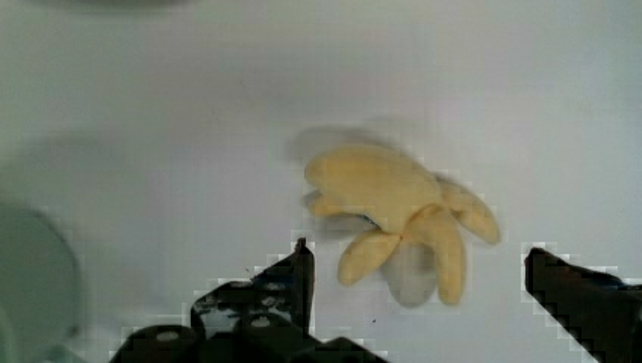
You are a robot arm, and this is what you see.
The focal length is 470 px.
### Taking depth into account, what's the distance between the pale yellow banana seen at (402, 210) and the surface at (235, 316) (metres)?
0.161 m.

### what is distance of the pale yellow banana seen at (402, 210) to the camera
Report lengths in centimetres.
25.7 cm.

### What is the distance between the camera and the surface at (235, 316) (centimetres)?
11.0 cm.

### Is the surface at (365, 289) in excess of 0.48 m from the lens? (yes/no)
No.

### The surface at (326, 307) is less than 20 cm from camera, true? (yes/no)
No.

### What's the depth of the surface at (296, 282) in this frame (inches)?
4.9 in.

